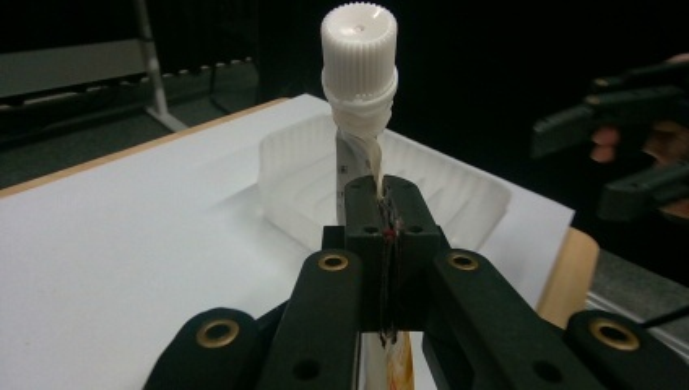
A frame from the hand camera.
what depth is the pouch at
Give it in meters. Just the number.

0.100

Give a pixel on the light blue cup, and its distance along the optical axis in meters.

Light blue cup not visible.

